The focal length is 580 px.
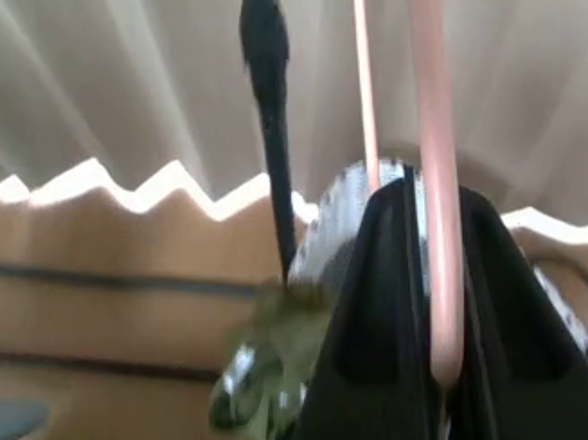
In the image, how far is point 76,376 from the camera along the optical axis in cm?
103.3

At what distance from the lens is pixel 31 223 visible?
1141 millimetres

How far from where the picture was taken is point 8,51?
863 mm

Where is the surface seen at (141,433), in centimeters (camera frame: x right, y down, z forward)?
(-24.3, 34.8, 99.3)

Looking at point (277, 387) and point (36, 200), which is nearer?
point (277, 387)

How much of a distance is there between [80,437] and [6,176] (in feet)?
1.617

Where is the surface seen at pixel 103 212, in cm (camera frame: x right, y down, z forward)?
(-34.3, -1.3, 114.2)

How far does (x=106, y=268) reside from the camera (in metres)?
1.101

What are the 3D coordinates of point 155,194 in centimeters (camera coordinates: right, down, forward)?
(-25.3, -4.6, 114.9)

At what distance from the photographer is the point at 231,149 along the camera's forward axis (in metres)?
1.046

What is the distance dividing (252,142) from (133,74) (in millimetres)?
226

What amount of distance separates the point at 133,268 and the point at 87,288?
8.4 centimetres

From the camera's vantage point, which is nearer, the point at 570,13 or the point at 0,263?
the point at 570,13

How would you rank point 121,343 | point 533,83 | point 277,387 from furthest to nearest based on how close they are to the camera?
1. point 121,343
2. point 533,83
3. point 277,387

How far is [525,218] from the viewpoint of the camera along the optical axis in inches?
45.04

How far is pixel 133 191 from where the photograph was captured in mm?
1148

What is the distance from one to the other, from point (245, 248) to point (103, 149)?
11.41 inches

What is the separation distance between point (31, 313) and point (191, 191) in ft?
1.119

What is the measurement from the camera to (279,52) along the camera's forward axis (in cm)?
39.0

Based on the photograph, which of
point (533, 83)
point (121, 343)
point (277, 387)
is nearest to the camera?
point (277, 387)

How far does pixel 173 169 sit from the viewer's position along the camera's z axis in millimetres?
1134

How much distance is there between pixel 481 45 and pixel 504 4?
0.247 feet

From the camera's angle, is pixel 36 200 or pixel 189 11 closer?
pixel 189 11
